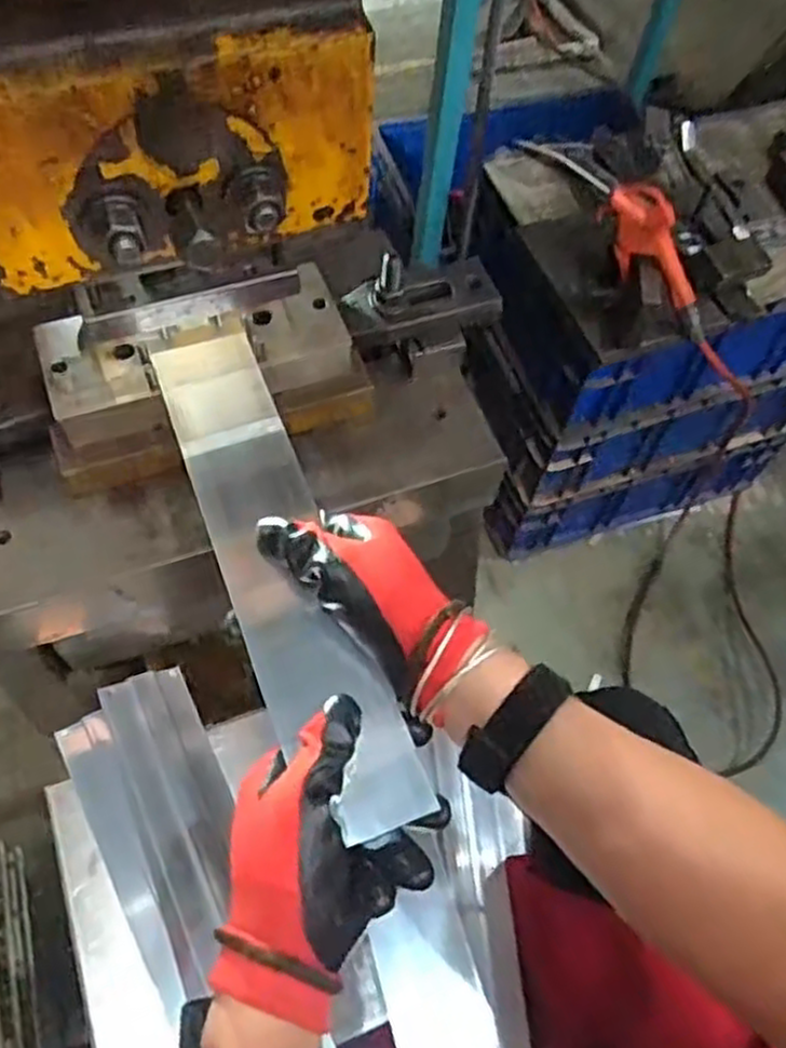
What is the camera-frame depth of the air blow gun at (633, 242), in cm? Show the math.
Edge pixels: (538, 143), (698, 340)
Real size across the line of sight ≈ 23.5 cm
Apparent size = sqrt((698 - 538)^2 + (340 - 143)^2) = 254 px
Focal length ≈ 810 px
Distance = focal length * real size / apparent size = 810 * 23.5 / 254 = 74.9 cm
